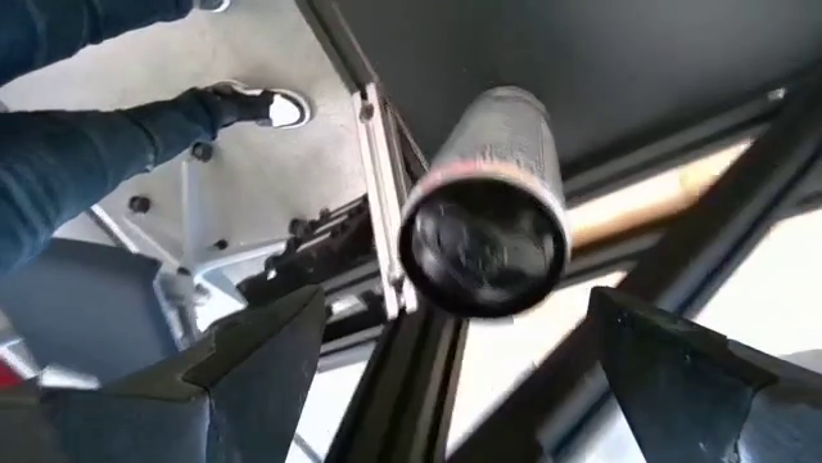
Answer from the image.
- tip-to-dark can @ (495,206) offset (mm; count right and up and forward as positive): 14, 18, 29
